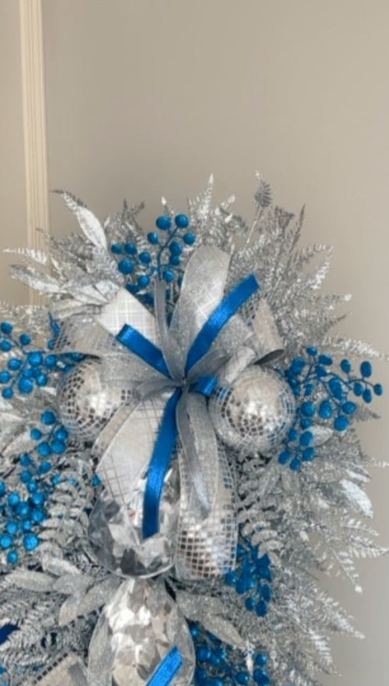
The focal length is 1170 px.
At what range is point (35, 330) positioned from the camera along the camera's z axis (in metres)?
1.59

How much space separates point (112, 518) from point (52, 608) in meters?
0.16

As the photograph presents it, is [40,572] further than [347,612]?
No

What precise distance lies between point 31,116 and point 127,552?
1187mm

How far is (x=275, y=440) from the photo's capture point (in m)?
1.41

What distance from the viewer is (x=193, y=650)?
55.7 inches

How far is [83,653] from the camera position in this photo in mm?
1436

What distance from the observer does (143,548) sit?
1370 mm

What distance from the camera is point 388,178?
6.93 ft

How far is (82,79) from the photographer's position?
91.6 inches

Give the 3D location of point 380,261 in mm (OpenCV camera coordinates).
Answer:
(330, -141, 2113)

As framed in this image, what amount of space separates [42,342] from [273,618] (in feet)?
1.80

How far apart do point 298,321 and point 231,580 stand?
0.36m

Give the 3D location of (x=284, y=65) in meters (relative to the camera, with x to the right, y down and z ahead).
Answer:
(0.16, -0.50, 2.19)

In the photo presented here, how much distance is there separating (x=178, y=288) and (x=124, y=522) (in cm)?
33

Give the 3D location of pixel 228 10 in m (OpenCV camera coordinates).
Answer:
(0.06, -0.61, 2.23)

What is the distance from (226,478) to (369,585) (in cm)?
81

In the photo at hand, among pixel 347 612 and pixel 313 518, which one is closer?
pixel 313 518

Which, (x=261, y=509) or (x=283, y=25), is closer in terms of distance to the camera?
(x=261, y=509)

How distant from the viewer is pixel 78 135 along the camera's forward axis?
2.33 meters

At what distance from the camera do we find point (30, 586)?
142cm
